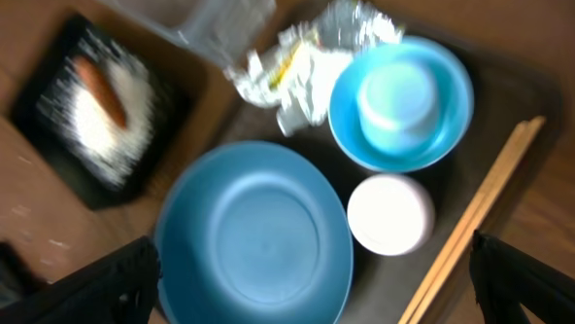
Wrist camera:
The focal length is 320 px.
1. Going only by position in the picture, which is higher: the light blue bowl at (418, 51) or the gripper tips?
The light blue bowl at (418, 51)
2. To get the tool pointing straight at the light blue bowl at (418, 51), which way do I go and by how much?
0.095 m to the right, then 0.034 m up
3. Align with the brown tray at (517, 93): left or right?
Right
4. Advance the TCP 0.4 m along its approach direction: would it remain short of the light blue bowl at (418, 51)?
Nope
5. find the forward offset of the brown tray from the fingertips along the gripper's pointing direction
~0.210 m
